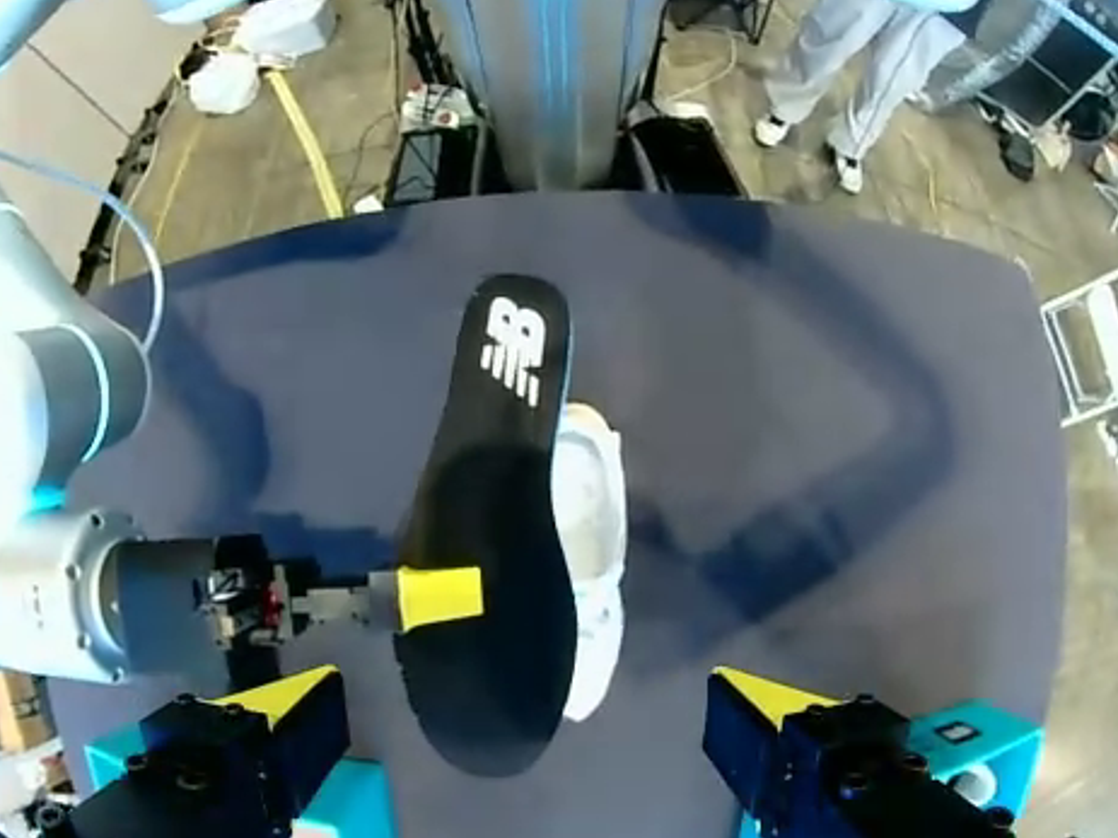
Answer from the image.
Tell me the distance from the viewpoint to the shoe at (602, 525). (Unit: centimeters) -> It's about 41.4 centimeters away.
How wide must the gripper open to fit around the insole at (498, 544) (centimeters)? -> Maybe 6.9 centimeters.
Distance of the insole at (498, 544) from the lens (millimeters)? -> 233 millimeters.
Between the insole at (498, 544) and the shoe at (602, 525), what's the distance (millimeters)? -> Just about 195 millimeters.
